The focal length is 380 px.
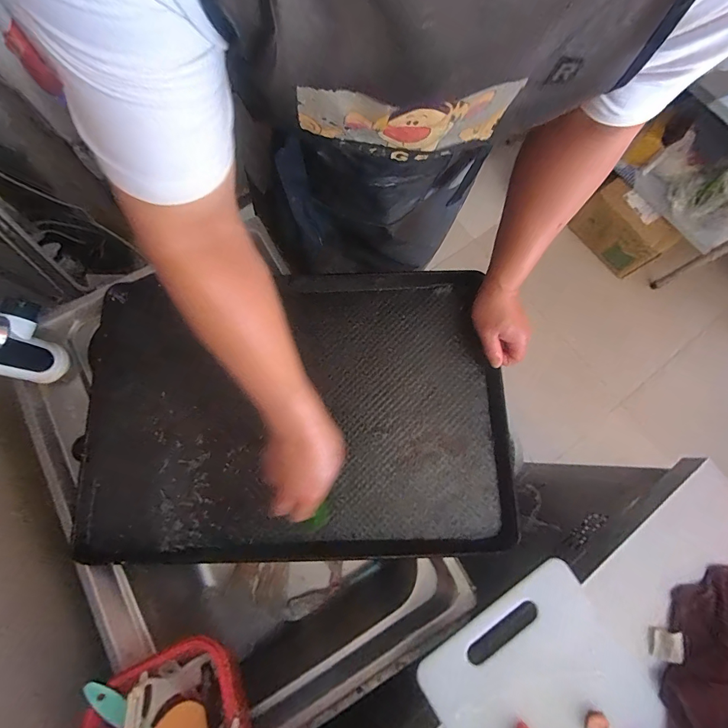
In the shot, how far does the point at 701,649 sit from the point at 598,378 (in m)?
1.31

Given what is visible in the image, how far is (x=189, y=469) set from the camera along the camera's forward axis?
0.56 m

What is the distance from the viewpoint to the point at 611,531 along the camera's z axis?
1.703 ft

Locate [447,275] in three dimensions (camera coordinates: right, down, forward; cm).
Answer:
(13.2, -14.2, 60.6)

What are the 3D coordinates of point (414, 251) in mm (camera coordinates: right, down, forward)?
(96, -220, 730)

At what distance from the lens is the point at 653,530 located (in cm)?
49.0

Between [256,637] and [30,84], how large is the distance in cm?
141.1

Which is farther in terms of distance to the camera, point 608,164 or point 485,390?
point 485,390

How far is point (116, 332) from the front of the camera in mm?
582

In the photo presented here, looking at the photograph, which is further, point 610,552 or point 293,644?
point 293,644

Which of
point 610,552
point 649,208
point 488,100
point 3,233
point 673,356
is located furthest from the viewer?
point 673,356

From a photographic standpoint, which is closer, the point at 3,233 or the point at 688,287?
the point at 3,233

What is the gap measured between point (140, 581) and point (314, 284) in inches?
23.09

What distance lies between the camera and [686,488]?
0.51 m

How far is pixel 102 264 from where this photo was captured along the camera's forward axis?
1201 mm

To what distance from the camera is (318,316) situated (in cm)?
60.8

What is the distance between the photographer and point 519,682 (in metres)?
0.44

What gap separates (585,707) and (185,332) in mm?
685

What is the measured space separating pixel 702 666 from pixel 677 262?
1.31 metres

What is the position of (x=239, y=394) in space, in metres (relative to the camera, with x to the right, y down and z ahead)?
(-0.189, 0.044, 0.582)

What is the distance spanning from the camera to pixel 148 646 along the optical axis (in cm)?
52.8

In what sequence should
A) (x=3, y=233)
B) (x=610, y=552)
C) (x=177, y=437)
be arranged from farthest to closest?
(x=3, y=233), (x=177, y=437), (x=610, y=552)

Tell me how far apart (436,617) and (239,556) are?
0.910 ft
